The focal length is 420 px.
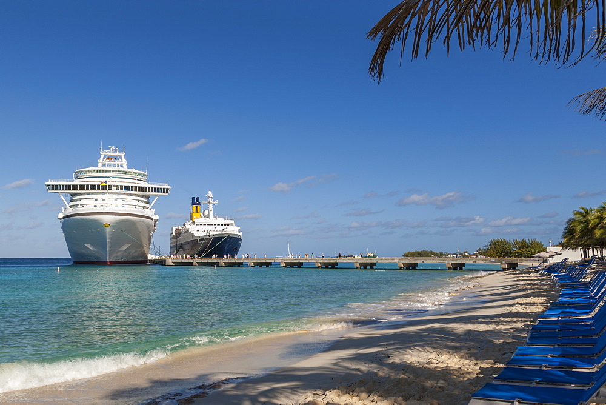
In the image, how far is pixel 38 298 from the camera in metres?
19.2

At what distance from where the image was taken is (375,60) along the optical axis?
8.69 ft

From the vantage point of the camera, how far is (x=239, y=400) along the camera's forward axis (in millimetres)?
4859

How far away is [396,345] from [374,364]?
4.85 ft

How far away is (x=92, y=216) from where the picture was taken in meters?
45.8

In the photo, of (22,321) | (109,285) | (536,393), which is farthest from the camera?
(109,285)

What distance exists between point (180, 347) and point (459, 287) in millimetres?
20311

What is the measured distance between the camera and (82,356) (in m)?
8.13

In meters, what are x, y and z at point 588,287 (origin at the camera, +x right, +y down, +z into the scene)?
(6.88, 2.05, 10.23)

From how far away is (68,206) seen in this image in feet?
160

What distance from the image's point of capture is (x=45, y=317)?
13484mm

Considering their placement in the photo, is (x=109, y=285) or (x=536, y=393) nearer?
(x=536, y=393)

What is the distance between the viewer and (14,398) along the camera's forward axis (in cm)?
575

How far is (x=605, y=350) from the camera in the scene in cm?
381

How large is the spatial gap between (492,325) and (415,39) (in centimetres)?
717

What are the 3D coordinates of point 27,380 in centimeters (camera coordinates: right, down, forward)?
(-432, 279, 665)

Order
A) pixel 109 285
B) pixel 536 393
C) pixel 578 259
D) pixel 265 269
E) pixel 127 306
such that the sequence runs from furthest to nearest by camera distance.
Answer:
1. pixel 265 269
2. pixel 578 259
3. pixel 109 285
4. pixel 127 306
5. pixel 536 393

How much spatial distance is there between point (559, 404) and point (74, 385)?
250 inches

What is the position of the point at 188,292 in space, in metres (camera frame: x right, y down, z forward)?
(-6.11, 4.81, 22.66)

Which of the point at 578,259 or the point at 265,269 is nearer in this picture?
the point at 578,259

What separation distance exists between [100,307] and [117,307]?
78cm

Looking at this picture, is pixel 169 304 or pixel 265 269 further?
pixel 265 269

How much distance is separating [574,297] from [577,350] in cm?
533
